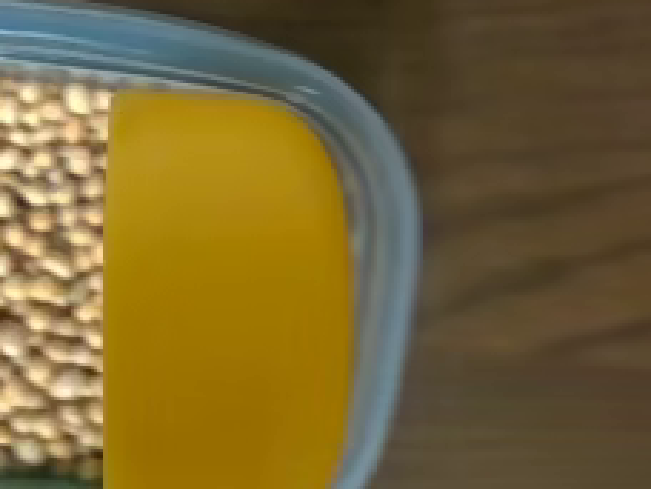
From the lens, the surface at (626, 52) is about 295 mm away.
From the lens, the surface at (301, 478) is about 106 mm away.
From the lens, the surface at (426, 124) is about 282 mm away.
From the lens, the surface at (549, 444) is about 305 mm away.
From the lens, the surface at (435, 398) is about 293 mm away.
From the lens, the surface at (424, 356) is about 291 mm away.
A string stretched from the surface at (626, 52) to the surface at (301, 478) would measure 222 mm.
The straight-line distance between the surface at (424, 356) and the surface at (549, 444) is 50 mm.
